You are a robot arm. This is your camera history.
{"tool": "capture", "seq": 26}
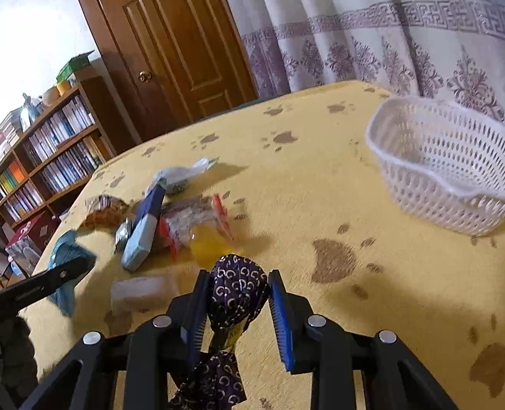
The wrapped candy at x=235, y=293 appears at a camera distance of 10.2 centimetres.
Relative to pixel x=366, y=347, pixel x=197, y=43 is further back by 99.3 centimetres.
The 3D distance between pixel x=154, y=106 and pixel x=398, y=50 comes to 131.3 centimetres.
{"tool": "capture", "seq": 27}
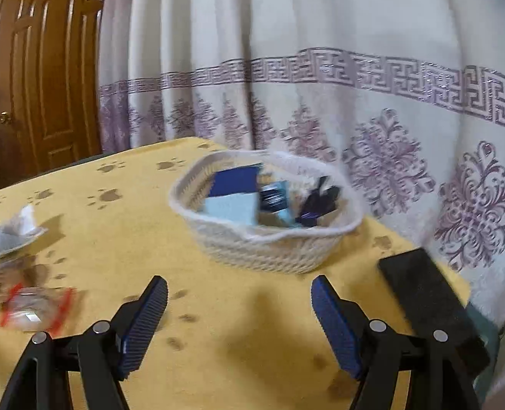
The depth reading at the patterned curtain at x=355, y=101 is 27.2 centimetres.
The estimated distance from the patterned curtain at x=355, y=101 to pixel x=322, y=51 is 8.0 centimetres.
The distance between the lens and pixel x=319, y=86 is 27.1 centimetres.
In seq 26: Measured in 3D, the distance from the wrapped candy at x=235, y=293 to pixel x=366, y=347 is 6.2 centimetres.
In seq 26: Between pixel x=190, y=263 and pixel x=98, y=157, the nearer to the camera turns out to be pixel x=190, y=263.
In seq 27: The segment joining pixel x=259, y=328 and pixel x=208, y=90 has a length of 57.8 centimetres.
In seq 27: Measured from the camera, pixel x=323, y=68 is 25.5 centimetres away.
